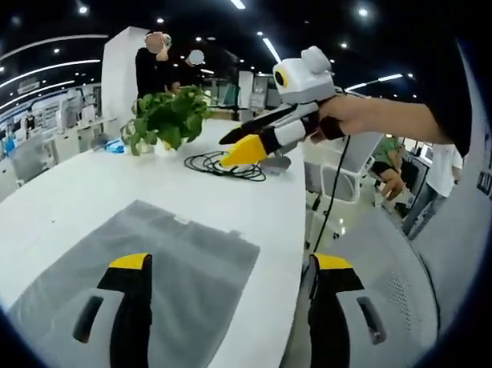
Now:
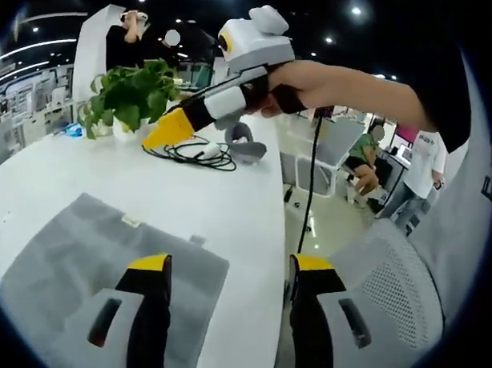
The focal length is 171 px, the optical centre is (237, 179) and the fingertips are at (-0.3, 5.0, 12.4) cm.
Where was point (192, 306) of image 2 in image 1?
[230, 278]
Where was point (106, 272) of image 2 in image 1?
[163, 256]
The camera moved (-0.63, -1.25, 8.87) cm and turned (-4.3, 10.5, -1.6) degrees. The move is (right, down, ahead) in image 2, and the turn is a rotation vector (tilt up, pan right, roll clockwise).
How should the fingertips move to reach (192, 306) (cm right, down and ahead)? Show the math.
In image 1: (230, 278)
Lens distortion: too large to triangulate
Depth by eye ≈ 16.1 cm
Right of the camera ≈ -5.5 cm
Down from the camera ≈ 15.5 cm
From the fingertips = (right, down, depth) − fingertips = (-5.5, 15.5, 16.1) − (-0.3, 5.0, 12.4) = (-5.2, 10.5, 3.7) cm
Is that point where the fingertips would close? no
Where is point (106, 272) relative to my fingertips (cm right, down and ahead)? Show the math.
In image 1: (163, 256)
Lens distortion: too large to triangulate
Depth by eye ≈ 15.5 cm
Right of the camera ≈ -17.9 cm
Down from the camera ≈ 12.7 cm
From the fingertips = (right, down, depth) − fingertips = (-17.9, 12.7, 15.5) − (-0.3, 5.0, 12.4) = (-17.6, 7.7, 3.1) cm
Is that point where the fingertips would close? no
